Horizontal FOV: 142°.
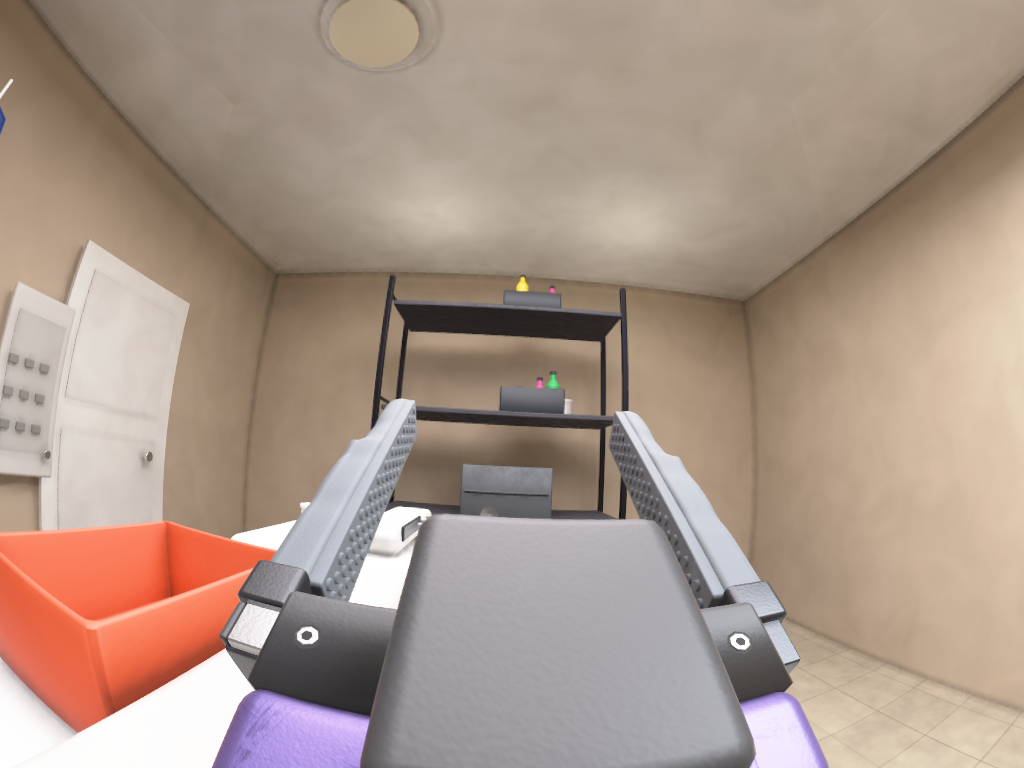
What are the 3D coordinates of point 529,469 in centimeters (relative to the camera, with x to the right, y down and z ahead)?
(9.1, 44.6, 211.5)

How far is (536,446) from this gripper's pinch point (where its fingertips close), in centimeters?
284.6

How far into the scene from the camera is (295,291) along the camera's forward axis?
10.312 feet

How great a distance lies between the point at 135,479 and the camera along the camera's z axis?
152.9 centimetres

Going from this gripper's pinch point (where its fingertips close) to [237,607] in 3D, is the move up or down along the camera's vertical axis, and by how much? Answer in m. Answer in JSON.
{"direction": "down", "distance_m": 0.025}

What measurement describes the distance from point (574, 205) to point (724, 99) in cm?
110.3

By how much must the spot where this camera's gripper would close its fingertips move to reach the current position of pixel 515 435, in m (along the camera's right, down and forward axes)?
(0.024, 0.358, 2.816)

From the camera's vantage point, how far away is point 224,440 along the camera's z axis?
2.552 meters

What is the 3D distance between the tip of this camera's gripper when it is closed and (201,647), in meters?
0.317

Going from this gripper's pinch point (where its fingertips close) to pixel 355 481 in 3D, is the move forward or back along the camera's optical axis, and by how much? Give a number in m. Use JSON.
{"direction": "back", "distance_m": 0.063}

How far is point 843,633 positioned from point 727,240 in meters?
2.684

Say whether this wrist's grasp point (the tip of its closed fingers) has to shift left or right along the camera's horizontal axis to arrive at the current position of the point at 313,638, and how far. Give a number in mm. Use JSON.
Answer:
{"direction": "left", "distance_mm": 30}

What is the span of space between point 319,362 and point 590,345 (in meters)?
2.146

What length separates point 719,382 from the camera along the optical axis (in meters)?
3.127

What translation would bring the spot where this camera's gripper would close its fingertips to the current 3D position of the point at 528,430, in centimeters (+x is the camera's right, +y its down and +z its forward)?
(11.9, 32.3, 282.7)

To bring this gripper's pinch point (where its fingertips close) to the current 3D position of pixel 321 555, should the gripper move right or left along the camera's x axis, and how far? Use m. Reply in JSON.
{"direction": "left", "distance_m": 0.043}

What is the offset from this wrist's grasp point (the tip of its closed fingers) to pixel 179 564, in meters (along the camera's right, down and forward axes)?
(-0.441, 0.222, 0.215)

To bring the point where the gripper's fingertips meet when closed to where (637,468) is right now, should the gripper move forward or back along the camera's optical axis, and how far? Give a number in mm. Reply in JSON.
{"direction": "back", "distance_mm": 36}

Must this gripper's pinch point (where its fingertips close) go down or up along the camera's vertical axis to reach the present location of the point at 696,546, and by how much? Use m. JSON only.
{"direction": "down", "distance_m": 0.023}

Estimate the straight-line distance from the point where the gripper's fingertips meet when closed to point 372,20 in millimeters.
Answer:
1606
